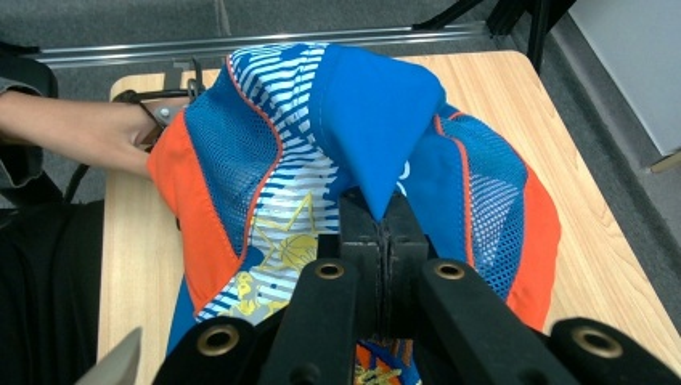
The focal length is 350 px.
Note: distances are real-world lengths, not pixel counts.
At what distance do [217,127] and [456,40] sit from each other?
4.819 ft

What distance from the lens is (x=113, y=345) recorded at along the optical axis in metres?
0.317

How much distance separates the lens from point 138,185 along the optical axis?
0.382 m

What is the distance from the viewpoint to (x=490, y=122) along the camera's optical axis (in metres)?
0.482

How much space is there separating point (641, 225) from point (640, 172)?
21.4cm

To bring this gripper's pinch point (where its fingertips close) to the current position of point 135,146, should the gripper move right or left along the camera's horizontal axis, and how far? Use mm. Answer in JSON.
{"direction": "left", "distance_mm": 186}

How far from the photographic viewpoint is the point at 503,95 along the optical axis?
19.87 inches

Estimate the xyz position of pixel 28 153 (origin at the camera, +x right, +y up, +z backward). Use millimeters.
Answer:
(-311, 39, -345)

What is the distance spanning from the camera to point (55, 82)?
38.4 centimetres

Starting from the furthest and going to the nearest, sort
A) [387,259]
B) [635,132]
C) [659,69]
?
[635,132], [659,69], [387,259]

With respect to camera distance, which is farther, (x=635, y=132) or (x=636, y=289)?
(x=635, y=132)

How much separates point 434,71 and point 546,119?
6.84 inches

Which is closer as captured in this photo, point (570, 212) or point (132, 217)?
point (132, 217)

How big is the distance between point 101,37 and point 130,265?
48.50 inches

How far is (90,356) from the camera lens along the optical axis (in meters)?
0.352

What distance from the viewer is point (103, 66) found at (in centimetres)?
118.3

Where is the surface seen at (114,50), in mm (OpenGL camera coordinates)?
(-759, 478, -1168)

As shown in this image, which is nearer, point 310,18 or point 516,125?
point 516,125

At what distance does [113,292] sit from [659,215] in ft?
5.082

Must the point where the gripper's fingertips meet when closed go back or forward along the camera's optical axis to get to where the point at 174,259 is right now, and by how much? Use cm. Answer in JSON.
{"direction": "forward", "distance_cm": 24.1}

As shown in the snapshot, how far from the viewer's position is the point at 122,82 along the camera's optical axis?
43.6 centimetres

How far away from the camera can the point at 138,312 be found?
0.331 m

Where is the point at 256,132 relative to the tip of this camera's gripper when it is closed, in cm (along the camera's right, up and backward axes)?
(-4.6, 3.3, -4.2)

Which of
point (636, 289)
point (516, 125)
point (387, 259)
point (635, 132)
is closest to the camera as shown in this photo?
point (387, 259)

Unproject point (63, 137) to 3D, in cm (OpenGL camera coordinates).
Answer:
(-22.7, 4.5, -28.5)

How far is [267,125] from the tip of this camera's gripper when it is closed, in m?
0.065

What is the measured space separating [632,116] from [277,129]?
156.5cm
